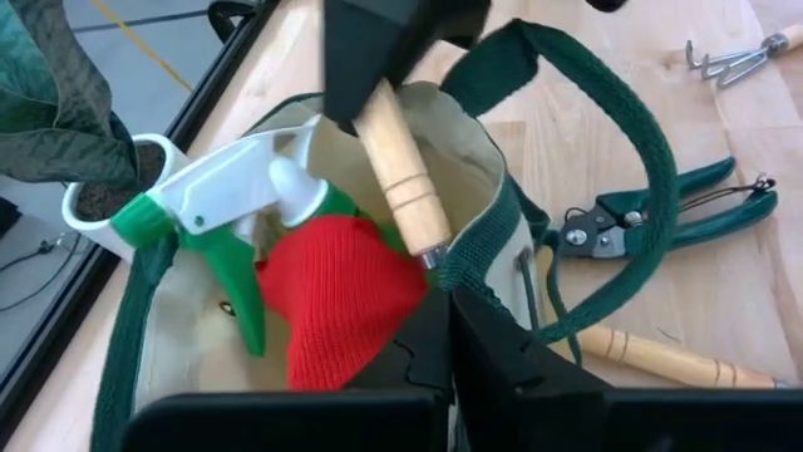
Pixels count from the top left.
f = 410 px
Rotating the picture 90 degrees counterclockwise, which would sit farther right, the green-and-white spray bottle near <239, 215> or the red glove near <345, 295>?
the red glove
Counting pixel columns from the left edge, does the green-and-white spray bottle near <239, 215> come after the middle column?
no
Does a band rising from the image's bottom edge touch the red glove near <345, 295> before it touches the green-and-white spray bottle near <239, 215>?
yes
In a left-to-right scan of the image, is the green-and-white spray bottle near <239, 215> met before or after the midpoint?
before
